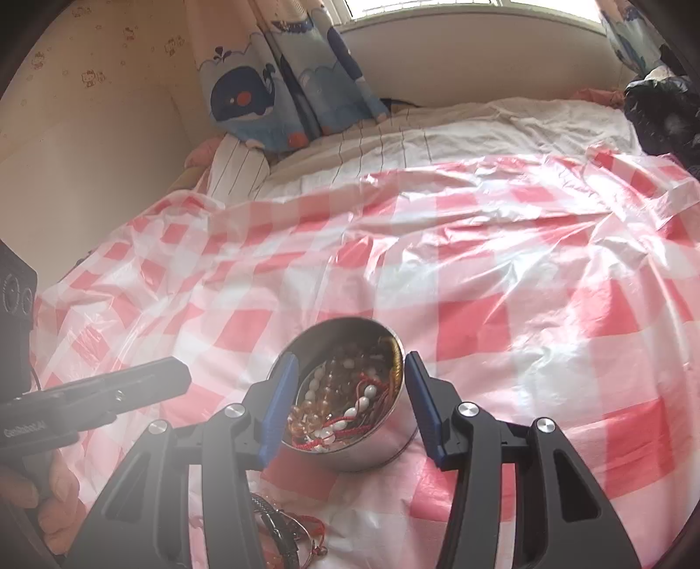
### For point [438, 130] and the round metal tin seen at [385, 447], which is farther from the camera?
Point [438, 130] is further away.

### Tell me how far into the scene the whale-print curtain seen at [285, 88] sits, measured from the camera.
Estimated at 0.626 m.

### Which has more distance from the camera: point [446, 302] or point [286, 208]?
Point [286, 208] is further away.

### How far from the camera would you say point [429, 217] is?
It's roughly 0.307 m from the lens.

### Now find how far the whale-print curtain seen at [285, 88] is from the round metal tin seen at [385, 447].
Looks like 0.892 m.

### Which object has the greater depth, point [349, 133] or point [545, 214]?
It would be point [349, 133].

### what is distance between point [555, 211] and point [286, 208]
Around 0.411 m.

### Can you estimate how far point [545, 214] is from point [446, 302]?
approx 0.173 m

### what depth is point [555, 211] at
Roughly 0.233 m from the viewpoint.

